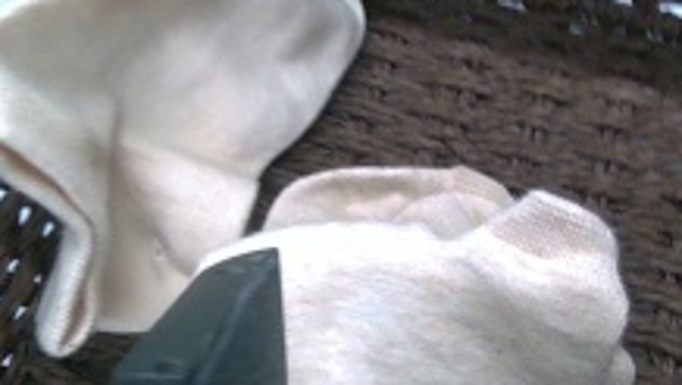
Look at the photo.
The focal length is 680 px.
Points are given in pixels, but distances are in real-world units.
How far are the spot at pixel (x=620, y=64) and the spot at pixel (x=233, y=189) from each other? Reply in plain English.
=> They're about 0.121m apart.
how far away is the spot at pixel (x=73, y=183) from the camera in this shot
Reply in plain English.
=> Around 0.150m.
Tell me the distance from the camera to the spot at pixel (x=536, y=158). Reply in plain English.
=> 0.194m or so.
